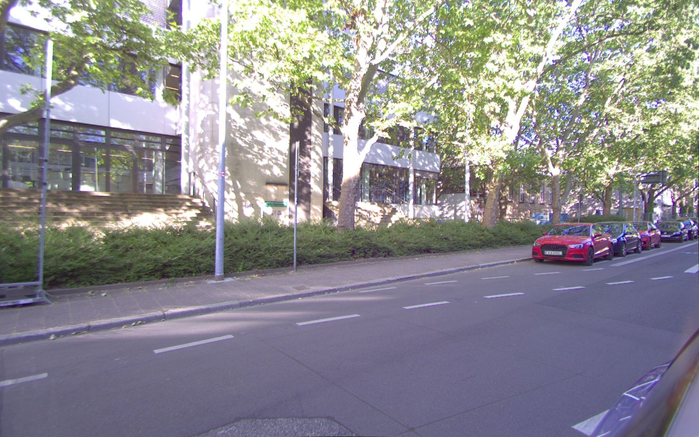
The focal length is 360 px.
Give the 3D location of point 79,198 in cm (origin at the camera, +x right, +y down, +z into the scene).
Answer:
(-961, -55, 1309)

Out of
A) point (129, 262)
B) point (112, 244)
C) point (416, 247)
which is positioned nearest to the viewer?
point (129, 262)

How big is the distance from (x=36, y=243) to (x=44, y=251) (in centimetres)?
66

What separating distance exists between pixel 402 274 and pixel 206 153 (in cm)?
1136

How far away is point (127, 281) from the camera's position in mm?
7072

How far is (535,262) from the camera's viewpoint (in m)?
12.5

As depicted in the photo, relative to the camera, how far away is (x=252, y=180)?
679 inches

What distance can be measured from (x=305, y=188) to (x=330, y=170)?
9.27ft

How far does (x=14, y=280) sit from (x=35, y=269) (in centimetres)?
31

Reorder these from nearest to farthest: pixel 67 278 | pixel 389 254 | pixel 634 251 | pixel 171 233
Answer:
1. pixel 67 278
2. pixel 171 233
3. pixel 389 254
4. pixel 634 251

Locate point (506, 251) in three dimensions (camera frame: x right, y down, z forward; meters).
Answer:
(6.56, 1.46, 14.70)

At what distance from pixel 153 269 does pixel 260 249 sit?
260 centimetres

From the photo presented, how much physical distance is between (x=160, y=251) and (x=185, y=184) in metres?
9.19

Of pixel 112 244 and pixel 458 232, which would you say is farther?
pixel 458 232

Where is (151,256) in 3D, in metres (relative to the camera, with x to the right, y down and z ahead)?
(-3.96, 0.83, 7.39)

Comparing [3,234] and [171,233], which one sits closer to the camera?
[3,234]

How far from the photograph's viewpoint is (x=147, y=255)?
744 centimetres

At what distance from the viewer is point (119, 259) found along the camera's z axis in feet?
23.8

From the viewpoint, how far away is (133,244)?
7.75 m

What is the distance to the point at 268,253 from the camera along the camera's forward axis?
9176mm

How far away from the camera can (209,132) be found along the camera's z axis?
16526 millimetres

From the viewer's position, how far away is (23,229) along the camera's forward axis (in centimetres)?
758

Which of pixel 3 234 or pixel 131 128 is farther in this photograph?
pixel 131 128
